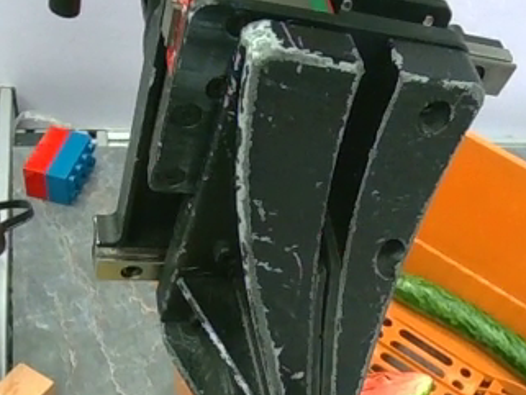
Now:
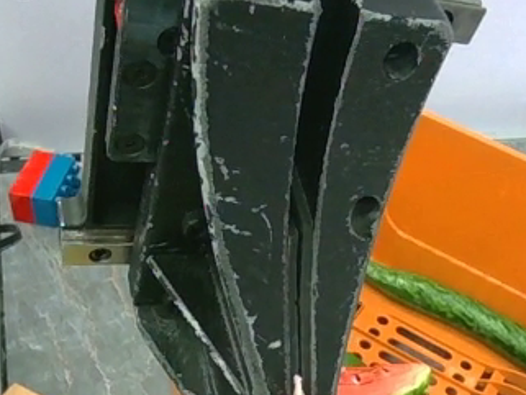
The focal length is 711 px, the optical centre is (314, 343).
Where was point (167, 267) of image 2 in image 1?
[197, 290]
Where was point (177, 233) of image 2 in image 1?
[209, 259]
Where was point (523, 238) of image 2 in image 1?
out of view
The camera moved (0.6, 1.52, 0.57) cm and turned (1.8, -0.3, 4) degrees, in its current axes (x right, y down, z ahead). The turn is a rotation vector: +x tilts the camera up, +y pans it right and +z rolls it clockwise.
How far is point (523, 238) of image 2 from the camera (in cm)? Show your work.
Same point in image 1: out of view, so can't triangulate
Estimated depth ≈ 54.4 cm
